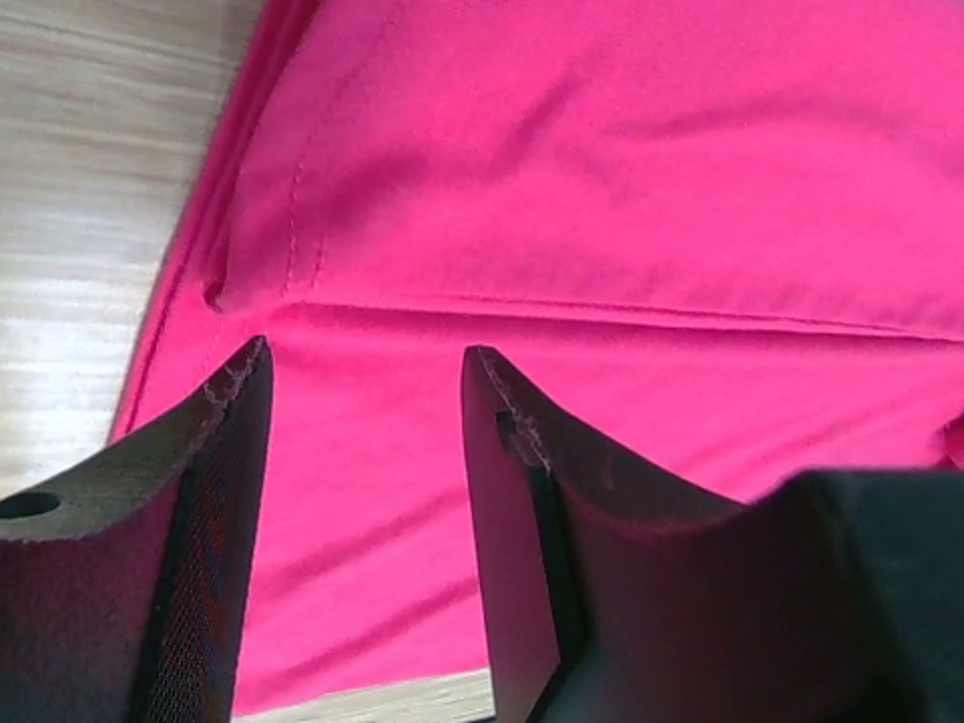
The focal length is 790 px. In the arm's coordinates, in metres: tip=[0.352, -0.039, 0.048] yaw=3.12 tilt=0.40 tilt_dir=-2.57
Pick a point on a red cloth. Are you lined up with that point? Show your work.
Red cloth: pixel (585, 105)
Where the gripper would land: (323, 257)
Gap right in the picture ≈ 0.061 m
Gap up in the picture ≈ 0.026 m
Picture right, in the arm's axes = (cos(yaw), sin(yaw)) = (cos(3.12), sin(3.12)) = (-1.000, 0.022)
Picture up, in the arm's axes = (-sin(yaw), cos(yaw)) = (-0.022, -1.000)
Move = gap right × picture right + gap up × picture up = 0.061 × (-1.000, 0.022) + 0.026 × (-0.022, -1.000) = (-0.062, -0.025) m
Target = tip + move = (0.352, -0.039) + (-0.062, -0.025) = (0.290, -0.064) m
Distance to move = √((-0.062)² + (-0.025)²) = 0.067 m
Lined up (within 0.02 m)? 0.067 ≥ 0.02, so no
